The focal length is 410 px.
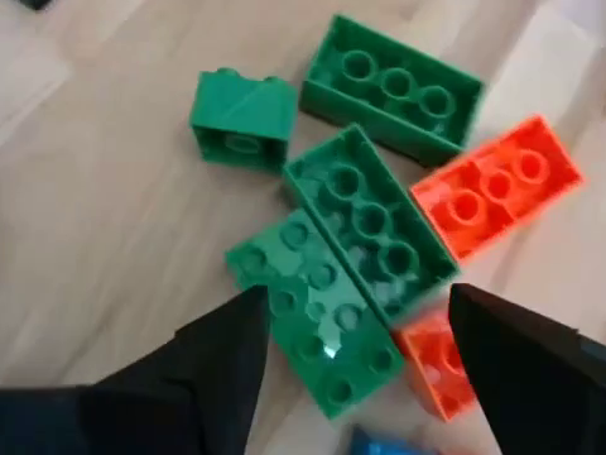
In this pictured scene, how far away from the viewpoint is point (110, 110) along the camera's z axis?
0.158m

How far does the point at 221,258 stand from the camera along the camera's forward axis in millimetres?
152

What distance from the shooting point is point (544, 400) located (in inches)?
2.50

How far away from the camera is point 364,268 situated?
13.8cm

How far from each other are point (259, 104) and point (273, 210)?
42 millimetres

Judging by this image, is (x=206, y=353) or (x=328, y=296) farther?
(x=328, y=296)

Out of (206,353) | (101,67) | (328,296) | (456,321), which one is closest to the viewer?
(206,353)

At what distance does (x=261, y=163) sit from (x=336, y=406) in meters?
0.088

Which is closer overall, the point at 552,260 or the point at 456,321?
the point at 456,321

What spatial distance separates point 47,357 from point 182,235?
0.059 meters

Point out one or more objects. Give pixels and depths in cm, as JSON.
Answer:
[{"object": "orange-red block", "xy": [498, 186], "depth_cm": 15.1}, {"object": "long green block", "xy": [371, 226], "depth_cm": 14.2}]

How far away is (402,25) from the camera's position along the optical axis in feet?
0.588

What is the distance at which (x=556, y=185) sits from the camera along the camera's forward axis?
15.4 cm

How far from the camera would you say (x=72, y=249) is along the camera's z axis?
14.7 centimetres

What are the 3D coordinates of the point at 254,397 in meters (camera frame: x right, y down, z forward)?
(-0.011, 0.038, 0.091)

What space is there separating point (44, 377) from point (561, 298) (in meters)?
0.194

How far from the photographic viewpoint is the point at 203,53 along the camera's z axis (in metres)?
0.167

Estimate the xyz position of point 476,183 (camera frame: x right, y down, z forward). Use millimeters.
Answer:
(64, -16, 148)
